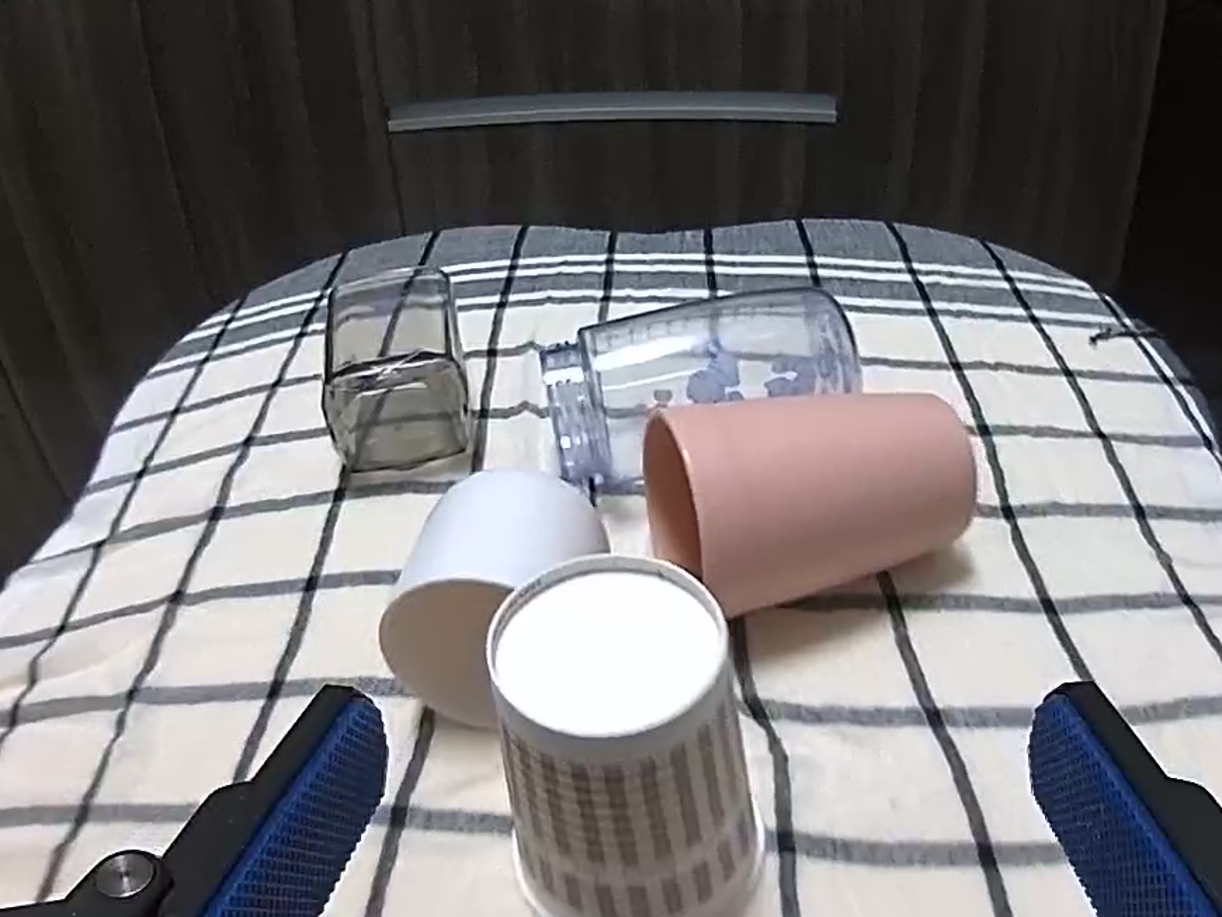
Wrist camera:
- Putting the pink cup at (x=815, y=496) into the spot the patterned paper cup at (x=628, y=756) currently occupies means moving it which way in the image, left or right?
- left
- If they were exactly equal in size, which would fill more of the frame: the pink cup at (x=815, y=496) or the patterned paper cup at (x=628, y=756)?
- the patterned paper cup
- Suppose someone at the camera is told the patterned paper cup at (x=628, y=756) is leftward of the pink cup at (x=815, y=496). Were they told the truth?
- yes
- In top-left-origin pixel coordinates, would checking whether the y of the patterned paper cup at (x=628, y=756) exceeds the y of the pink cup at (x=815, y=496) return true?
- yes
- If detections are sorted by top-left-origin y in descending order, which comes first, the pink cup at (x=815, y=496) or the patterned paper cup at (x=628, y=756)?
- the patterned paper cup
